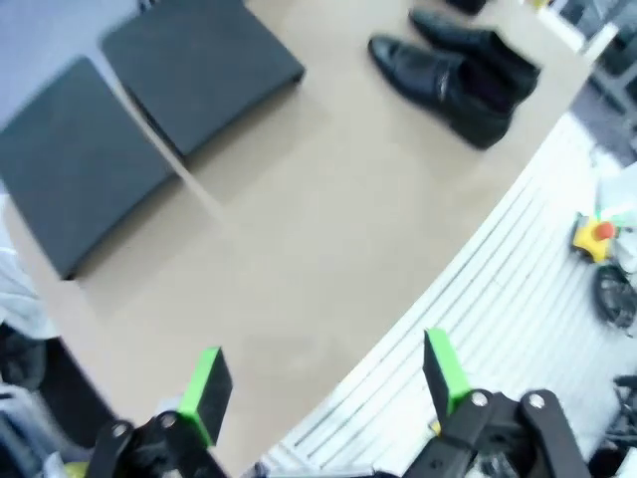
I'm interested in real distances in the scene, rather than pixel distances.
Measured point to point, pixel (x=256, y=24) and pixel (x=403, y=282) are 43.0 centimetres apart.
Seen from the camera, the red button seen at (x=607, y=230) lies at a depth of 57.6 centimetres.
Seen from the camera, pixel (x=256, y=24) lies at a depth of 45.9 centimetres.
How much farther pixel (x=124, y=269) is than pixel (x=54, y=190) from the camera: 7.1 centimetres.
